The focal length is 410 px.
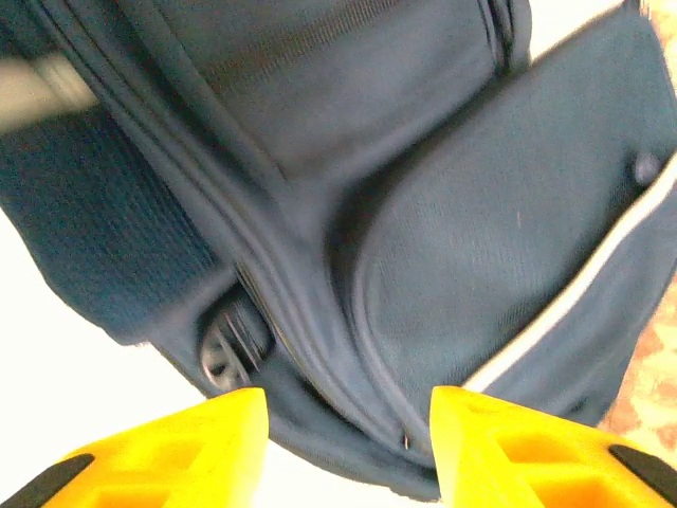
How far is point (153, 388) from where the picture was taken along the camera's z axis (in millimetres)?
186

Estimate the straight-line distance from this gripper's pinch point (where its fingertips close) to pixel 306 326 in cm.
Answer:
6.4

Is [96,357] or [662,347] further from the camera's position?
[662,347]

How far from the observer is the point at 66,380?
6.36 inches

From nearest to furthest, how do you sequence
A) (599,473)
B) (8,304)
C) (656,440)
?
1. (599,473)
2. (8,304)
3. (656,440)

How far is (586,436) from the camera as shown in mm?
67

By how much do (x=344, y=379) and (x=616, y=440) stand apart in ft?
0.374

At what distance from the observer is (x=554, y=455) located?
0.066 m

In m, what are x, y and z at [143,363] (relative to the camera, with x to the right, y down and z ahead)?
(-0.088, 0.048, 0.181)

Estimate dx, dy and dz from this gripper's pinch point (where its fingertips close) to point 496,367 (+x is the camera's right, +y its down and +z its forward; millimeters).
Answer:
(75, 22, 110)

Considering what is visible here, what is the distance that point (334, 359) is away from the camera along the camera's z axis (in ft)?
0.544

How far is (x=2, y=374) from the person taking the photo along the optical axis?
148mm

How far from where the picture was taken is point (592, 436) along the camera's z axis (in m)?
0.066

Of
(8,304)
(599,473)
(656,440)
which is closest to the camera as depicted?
(599,473)

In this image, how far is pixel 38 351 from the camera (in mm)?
154

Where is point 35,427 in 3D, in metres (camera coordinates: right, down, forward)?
(-0.118, 0.066, 0.157)

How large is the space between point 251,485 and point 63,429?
132mm

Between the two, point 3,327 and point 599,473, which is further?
point 3,327

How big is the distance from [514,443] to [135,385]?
0.538 feet

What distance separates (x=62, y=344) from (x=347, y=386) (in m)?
0.114

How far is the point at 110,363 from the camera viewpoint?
0.563 feet

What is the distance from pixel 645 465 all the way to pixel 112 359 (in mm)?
181

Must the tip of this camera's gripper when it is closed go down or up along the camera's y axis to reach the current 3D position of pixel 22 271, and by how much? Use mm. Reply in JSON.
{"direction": "up", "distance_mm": 28}

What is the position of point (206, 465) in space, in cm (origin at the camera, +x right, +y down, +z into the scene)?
(-2.1, 3.2, 6.2)

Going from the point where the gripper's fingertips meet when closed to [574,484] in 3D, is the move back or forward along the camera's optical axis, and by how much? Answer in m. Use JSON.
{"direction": "back", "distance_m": 0.034}
